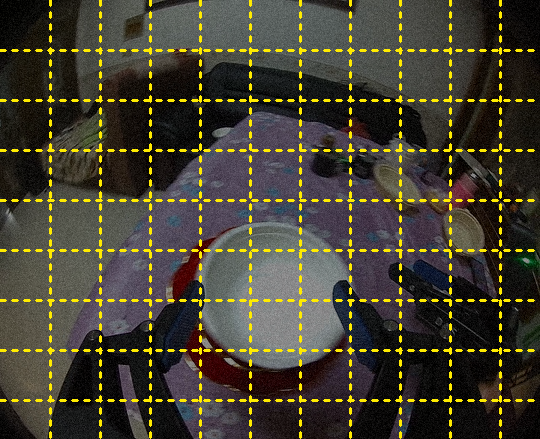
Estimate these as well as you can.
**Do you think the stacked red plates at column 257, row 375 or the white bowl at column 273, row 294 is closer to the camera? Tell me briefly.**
That's the stacked red plates.

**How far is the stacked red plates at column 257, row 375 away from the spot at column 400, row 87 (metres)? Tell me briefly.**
My estimate is 2.006 m.

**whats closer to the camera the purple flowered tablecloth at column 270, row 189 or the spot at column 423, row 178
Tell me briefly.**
It looks like the purple flowered tablecloth at column 270, row 189 is nearer.

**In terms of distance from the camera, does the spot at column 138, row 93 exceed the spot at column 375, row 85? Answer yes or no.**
no

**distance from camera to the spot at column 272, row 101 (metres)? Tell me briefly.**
That's 1.317 m.

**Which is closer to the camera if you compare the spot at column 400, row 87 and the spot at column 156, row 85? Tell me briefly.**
Going with the spot at column 156, row 85.

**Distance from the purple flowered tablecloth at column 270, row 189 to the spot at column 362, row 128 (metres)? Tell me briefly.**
approx 1.026 m

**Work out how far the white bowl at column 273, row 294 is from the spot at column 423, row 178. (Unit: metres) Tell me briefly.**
Roughly 0.725 m.

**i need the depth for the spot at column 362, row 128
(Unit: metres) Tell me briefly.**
The spot at column 362, row 128 sits about 1.076 m away.

